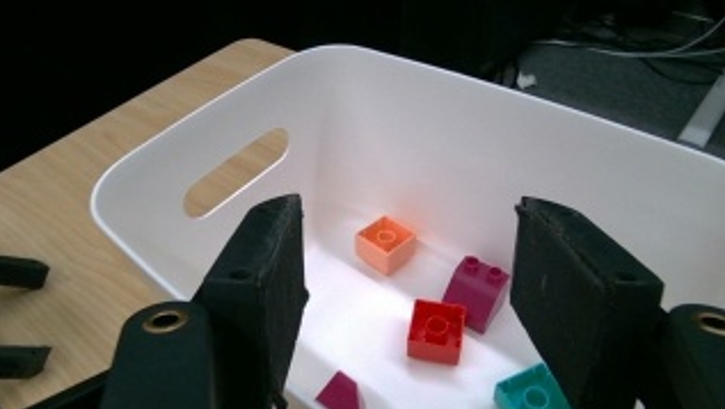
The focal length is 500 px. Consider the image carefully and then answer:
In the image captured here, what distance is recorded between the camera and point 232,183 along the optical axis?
45.5 cm

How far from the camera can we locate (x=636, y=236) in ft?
0.812

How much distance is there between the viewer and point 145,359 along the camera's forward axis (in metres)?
0.062

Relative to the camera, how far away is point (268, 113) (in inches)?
12.02

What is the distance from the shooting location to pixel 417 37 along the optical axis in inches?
57.70

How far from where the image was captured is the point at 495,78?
177.1cm

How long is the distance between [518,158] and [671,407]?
218 millimetres

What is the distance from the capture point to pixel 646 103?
159.7 centimetres

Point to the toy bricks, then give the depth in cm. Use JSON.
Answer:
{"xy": [435, 330], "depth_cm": 30.6}

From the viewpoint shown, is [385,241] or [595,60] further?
[595,60]

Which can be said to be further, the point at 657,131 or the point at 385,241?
the point at 657,131

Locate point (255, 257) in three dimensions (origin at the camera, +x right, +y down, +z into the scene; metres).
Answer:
(-0.017, 0.009, 0.081)

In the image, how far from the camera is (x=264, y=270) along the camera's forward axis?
7.7cm

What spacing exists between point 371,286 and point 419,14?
123.7 centimetres

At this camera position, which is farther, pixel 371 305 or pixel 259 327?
pixel 371 305

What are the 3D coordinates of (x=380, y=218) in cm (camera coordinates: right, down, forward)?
(1.3, 1.0, 36.6)

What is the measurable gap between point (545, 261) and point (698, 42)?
2.106 metres
